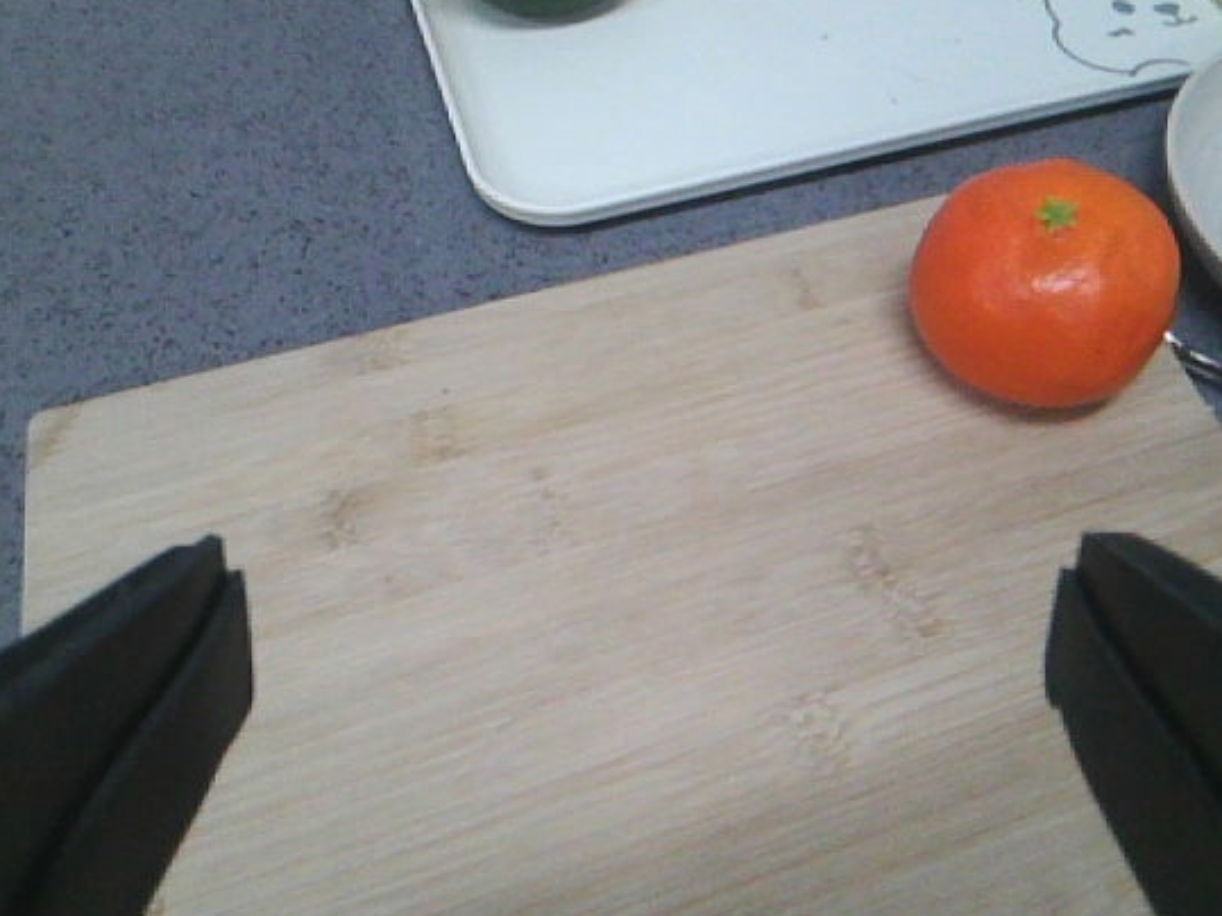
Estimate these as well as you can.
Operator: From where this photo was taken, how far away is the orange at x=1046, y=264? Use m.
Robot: 0.29 m
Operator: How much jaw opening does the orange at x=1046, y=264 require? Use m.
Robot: 0.07 m
